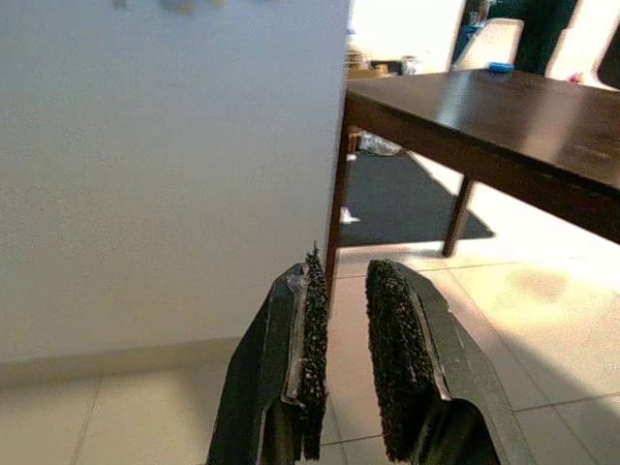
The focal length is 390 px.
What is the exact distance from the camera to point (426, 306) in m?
0.082

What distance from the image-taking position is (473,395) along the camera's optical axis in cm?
6.5

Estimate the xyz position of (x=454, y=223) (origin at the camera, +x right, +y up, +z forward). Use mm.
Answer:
(510, 17, 1394)

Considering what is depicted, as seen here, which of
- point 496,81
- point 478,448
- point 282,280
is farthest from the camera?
point 496,81

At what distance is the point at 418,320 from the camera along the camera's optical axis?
79 millimetres

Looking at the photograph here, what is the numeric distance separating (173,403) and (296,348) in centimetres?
94.9

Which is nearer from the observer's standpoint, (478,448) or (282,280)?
(478,448)

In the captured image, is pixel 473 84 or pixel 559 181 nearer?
pixel 559 181

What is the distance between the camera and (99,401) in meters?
0.880

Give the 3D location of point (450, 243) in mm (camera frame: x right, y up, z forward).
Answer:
(513, -57, 1440)

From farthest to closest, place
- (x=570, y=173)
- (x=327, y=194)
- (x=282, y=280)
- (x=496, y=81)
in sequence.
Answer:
(x=496, y=81) > (x=327, y=194) > (x=570, y=173) > (x=282, y=280)

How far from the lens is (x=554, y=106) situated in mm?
859

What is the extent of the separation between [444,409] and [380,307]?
0.088 ft

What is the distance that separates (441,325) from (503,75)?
45.26 inches

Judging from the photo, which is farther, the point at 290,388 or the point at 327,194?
the point at 327,194

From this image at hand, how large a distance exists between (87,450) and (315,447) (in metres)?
0.952

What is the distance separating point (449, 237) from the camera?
1.433 metres

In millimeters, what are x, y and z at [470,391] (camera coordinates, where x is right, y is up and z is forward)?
(27, -27, 66)

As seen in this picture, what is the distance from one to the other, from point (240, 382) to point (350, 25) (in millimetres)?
683

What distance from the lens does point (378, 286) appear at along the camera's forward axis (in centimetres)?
9.4

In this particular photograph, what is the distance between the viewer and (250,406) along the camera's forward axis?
0.065 m

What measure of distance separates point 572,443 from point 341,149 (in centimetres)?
84.5

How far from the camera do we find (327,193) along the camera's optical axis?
0.803 meters
